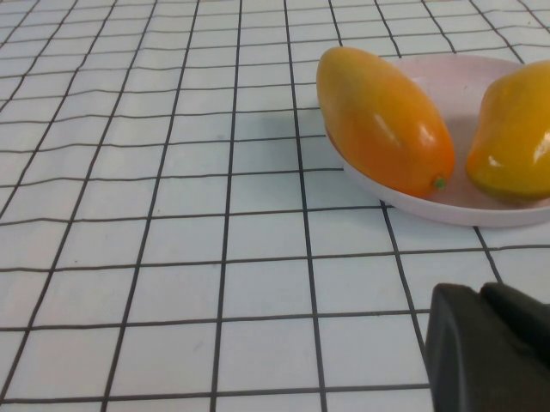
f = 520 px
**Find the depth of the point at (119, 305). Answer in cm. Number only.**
27.1

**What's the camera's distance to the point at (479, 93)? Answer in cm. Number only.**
38.8

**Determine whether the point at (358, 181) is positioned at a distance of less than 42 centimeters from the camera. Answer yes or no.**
Yes.

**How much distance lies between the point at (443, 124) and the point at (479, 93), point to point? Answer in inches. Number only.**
4.7

